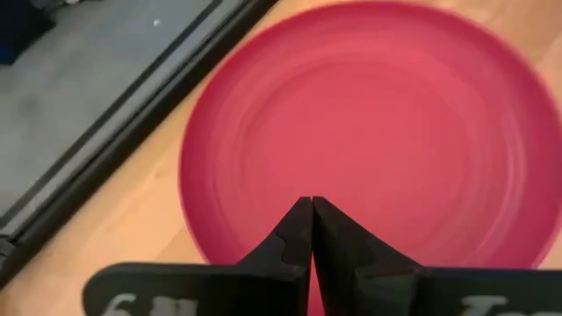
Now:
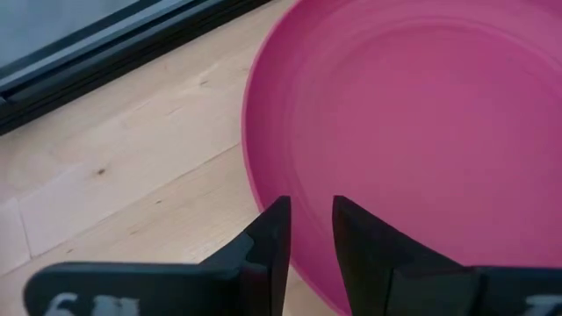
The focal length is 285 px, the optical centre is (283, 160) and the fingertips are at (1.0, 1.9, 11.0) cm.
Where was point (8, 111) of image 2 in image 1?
[17, 255]
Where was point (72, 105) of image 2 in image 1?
[64, 230]
